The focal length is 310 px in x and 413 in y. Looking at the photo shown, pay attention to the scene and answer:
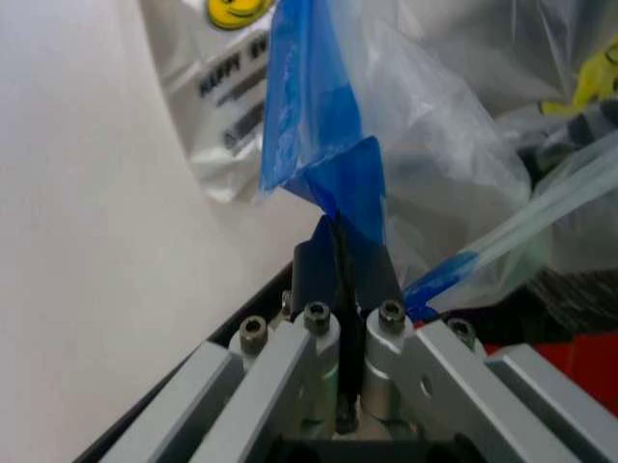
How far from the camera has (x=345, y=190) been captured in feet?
0.436

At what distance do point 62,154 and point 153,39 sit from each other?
15.2cm

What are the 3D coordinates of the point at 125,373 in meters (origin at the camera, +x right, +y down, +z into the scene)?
(-0.267, 0.153, 0.454)

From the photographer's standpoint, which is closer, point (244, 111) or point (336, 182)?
point (336, 182)

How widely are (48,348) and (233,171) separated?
0.295 metres

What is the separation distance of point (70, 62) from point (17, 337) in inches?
10.22

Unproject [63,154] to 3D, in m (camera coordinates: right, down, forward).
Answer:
(-0.292, -0.071, 0.369)

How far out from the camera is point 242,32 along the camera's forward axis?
1.375 feet

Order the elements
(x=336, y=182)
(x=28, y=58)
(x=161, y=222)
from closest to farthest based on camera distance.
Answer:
(x=336, y=182), (x=28, y=58), (x=161, y=222)

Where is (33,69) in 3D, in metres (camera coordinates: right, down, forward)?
(-0.304, -0.137, 0.342)

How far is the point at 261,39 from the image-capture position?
42.6 cm

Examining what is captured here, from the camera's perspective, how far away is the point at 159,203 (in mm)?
432

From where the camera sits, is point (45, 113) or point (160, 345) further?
point (160, 345)

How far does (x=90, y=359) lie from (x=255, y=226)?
269 millimetres

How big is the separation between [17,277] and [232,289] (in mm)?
266

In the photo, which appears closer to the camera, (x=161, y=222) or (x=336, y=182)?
(x=336, y=182)

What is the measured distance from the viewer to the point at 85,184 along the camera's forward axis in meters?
0.385

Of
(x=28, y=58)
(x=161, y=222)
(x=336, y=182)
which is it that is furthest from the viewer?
(x=161, y=222)

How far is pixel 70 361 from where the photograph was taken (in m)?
0.415

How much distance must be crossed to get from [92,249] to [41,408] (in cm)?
17.4

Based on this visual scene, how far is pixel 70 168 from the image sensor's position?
1.231 ft

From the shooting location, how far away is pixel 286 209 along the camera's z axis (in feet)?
1.738

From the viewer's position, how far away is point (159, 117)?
1.346 feet
